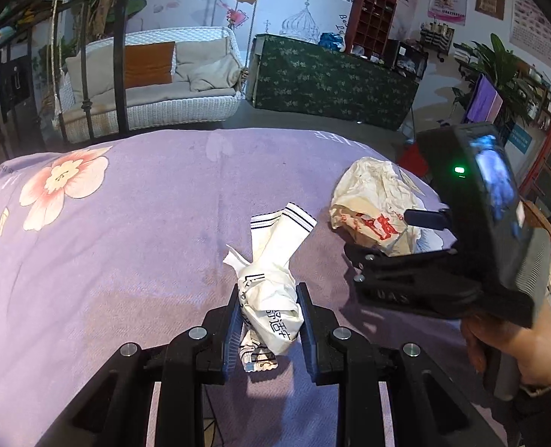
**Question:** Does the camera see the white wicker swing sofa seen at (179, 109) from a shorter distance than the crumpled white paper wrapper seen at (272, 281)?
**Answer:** nope

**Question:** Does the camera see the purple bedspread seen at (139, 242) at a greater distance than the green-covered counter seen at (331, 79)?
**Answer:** nope

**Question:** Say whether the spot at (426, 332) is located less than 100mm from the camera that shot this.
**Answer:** nope

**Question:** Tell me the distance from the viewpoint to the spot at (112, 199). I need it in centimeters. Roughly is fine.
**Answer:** 21cm

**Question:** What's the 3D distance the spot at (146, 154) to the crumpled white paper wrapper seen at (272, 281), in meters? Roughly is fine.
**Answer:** 0.26m

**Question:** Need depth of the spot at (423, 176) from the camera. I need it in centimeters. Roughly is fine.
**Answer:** 143cm

